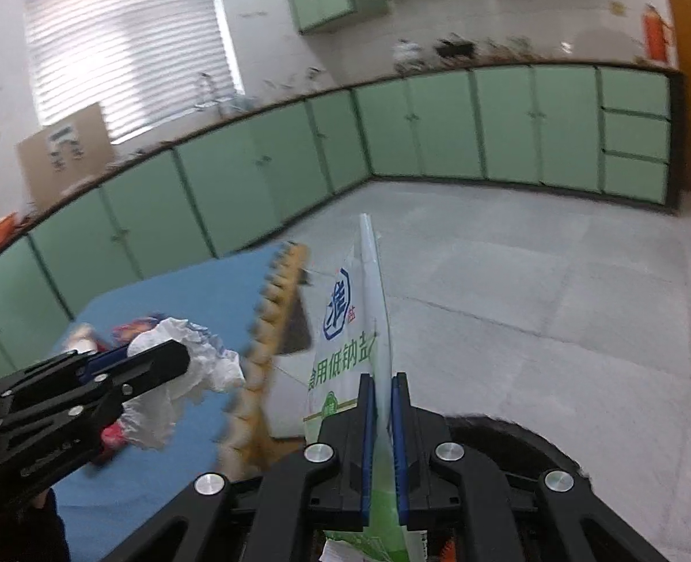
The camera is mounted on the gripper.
Let me know the depth of the point at (224, 80). Report lengths in feet. Just the number.
7.0
Which is nearer to us in this shot, the point at (408, 76) or the empty green-and-white salt bag seen at (350, 338)?
empty green-and-white salt bag seen at (350, 338)
Please give distance of the empty green-and-white salt bag seen at (350, 338) from the dark round bin seen at (520, 448). Report lengths in feet. Just the number.
1.3
Give me the depth of the point at (378, 177). Report lengths in feet. Just the number.
8.7
